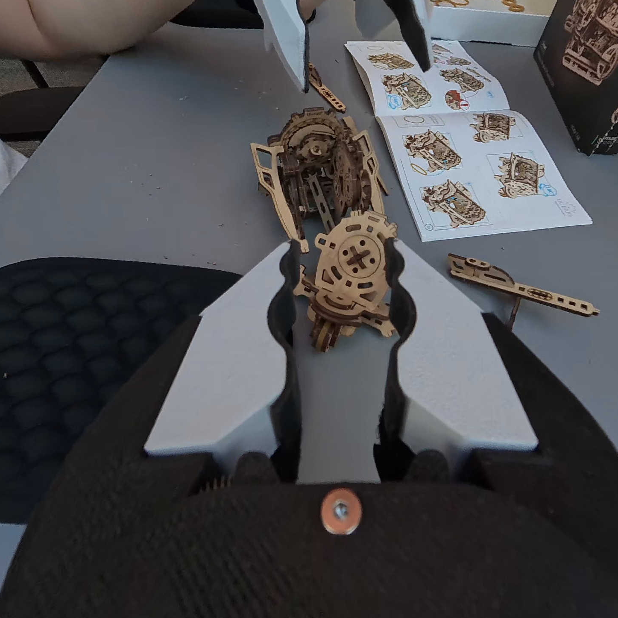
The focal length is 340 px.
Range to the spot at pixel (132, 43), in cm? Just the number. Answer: 34.4
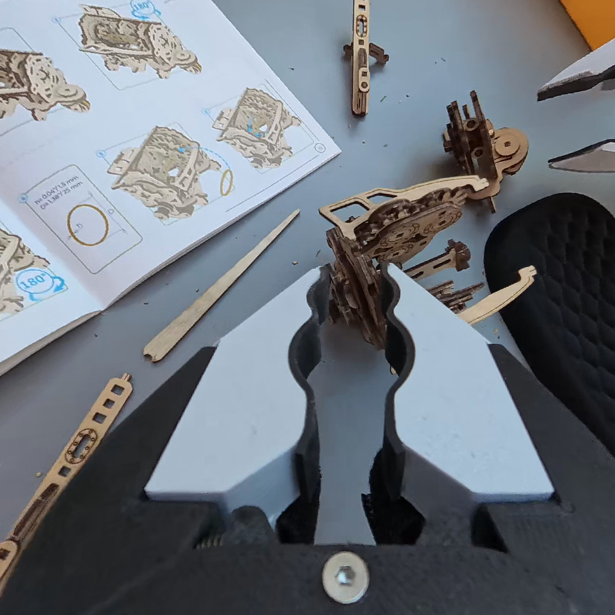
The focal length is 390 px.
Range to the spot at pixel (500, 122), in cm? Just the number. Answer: 27.2
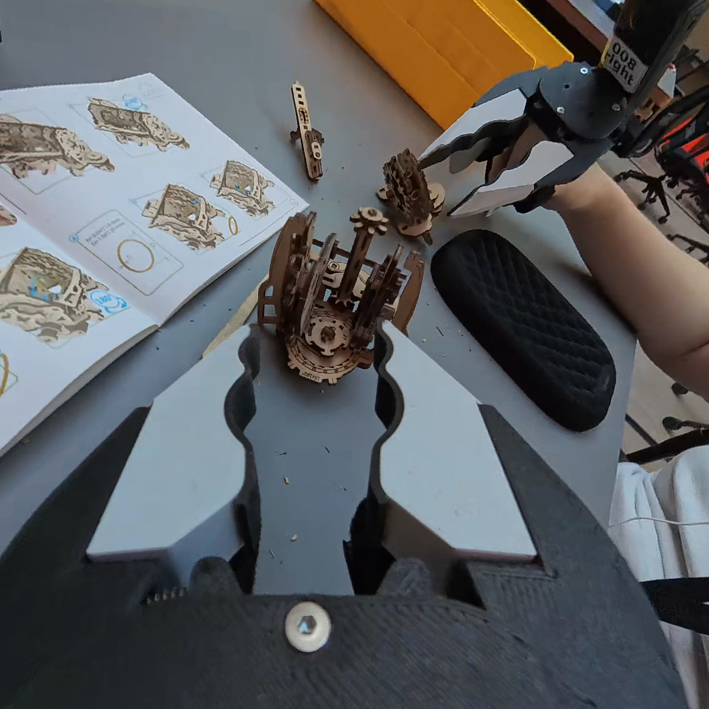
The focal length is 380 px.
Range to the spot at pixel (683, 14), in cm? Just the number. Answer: 25.2
